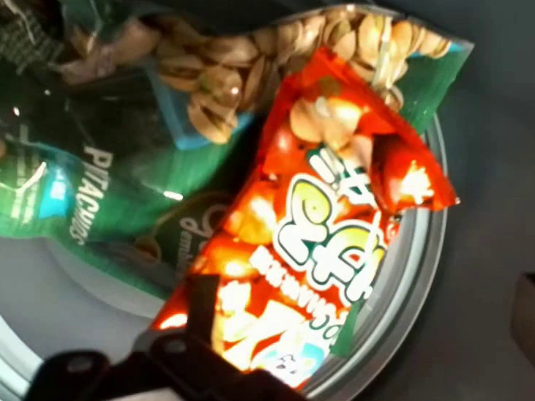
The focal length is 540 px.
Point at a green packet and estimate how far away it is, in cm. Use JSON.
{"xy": [68, 126], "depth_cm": 17.8}
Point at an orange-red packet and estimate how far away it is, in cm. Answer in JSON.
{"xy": [348, 170], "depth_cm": 18.7}
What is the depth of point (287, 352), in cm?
19.7
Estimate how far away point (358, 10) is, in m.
0.193
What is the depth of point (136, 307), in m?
0.250
